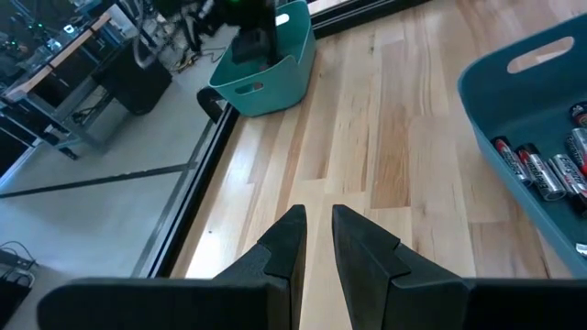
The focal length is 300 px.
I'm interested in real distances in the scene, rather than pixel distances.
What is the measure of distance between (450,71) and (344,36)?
0.228 m

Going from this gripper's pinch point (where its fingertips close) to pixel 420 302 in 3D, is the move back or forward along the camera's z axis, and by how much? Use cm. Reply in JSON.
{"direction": "back", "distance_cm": 6.2}

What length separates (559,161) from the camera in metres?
0.223

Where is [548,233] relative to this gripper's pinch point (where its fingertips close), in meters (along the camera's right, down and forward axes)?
(0.148, 0.022, 0.075)

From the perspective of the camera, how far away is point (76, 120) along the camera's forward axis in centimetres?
310.4

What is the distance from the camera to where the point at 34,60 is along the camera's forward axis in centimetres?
280.3

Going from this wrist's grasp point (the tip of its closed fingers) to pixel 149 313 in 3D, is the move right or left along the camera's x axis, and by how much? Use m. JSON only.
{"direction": "left", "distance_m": 0.028}

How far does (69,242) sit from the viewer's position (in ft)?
7.527

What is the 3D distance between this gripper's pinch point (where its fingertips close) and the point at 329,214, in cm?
19.9

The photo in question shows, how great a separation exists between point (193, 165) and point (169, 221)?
1898mm

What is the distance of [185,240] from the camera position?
1.235 ft

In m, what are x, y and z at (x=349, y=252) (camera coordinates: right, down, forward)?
(0.015, 0.024, 0.083)

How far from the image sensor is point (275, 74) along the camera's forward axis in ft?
1.325

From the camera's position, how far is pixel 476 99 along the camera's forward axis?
0.246 meters

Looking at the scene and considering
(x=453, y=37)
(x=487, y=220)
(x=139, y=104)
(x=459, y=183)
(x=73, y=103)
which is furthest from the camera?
(x=139, y=104)

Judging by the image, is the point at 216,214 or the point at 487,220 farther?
the point at 216,214

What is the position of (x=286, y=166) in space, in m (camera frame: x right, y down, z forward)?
(-0.011, -0.001, 0.379)

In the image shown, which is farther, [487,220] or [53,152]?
[53,152]

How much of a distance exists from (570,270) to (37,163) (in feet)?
16.788

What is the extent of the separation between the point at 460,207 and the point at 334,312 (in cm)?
13.7

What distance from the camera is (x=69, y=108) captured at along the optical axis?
281.4 centimetres

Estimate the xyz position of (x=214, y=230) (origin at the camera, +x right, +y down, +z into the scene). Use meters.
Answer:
(-0.100, 0.077, 0.364)

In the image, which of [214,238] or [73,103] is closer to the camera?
[214,238]

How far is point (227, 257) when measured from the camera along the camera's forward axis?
0.329m

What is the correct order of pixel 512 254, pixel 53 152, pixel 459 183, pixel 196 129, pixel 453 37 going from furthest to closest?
pixel 53 152
pixel 196 129
pixel 453 37
pixel 459 183
pixel 512 254

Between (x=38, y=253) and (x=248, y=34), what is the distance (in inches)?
117.21

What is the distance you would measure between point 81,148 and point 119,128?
591 millimetres
